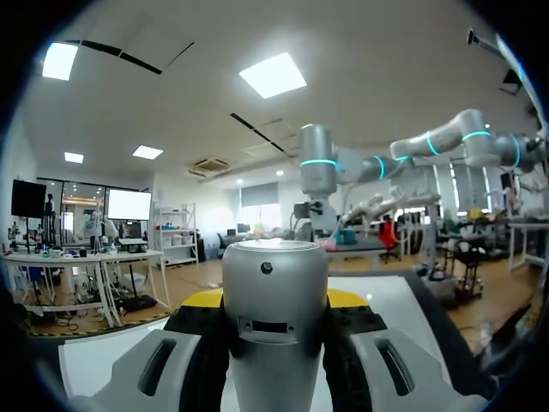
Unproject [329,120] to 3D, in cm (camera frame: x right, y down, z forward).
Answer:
(83.9, -151.1, 264.0)

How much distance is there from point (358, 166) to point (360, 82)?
2.029m

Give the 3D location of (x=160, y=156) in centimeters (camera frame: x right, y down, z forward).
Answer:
(-264.1, -124.9, 331.3)

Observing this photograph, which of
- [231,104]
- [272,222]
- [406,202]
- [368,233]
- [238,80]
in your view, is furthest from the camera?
[272,222]

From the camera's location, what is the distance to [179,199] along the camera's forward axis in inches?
188.42

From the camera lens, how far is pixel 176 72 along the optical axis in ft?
4.274

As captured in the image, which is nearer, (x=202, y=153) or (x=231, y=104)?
(x=231, y=104)

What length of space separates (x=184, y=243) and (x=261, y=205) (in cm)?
264.0

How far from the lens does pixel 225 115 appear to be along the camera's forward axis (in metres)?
2.356

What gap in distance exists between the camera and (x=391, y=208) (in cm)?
139.3

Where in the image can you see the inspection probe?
(274, 344)

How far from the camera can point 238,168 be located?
481.4cm

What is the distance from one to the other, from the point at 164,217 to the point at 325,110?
4640 mm

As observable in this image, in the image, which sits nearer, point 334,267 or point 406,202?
point 406,202

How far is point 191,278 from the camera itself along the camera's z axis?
318.0cm

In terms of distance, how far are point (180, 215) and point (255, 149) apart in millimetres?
2997

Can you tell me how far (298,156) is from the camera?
4.230 metres

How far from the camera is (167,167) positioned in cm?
401.0
